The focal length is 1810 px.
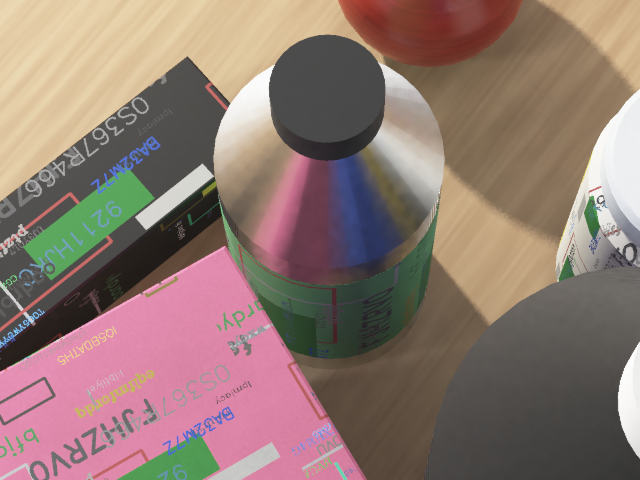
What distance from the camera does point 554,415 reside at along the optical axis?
0.329m

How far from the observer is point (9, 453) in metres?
0.436

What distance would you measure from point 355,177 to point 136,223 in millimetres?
129

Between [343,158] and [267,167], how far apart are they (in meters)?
0.023

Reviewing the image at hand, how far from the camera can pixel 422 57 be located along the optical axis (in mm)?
613

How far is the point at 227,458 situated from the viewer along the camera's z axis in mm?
434

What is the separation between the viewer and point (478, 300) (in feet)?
2.027

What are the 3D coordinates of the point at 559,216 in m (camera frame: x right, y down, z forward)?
(0.083, -0.008, 0.627)

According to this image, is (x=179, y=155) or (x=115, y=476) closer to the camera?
(x=115, y=476)

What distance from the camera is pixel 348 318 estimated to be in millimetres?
552

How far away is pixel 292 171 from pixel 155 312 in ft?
0.200

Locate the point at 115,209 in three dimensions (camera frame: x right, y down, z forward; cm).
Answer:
(-6.7, -1.0, 59.1)

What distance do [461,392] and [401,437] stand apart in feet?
0.794

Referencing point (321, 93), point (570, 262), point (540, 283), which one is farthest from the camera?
point (540, 283)

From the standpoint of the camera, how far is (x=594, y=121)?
638 millimetres

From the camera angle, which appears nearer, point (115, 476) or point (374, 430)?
point (115, 476)

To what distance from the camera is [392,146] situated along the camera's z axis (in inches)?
19.16
